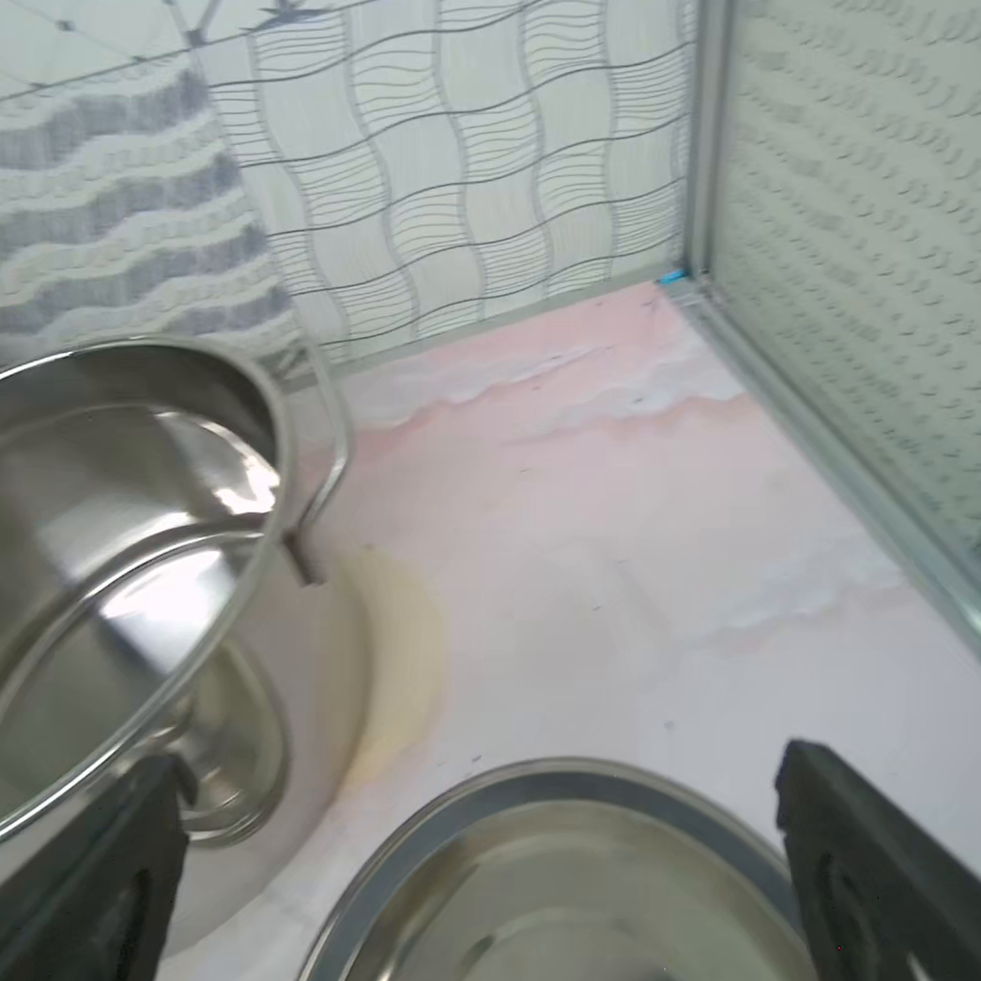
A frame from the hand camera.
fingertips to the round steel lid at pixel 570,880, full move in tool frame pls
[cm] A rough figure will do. 4 cm to the right; 22 cm down; 11 cm forward
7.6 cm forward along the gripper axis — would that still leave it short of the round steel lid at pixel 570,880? Yes
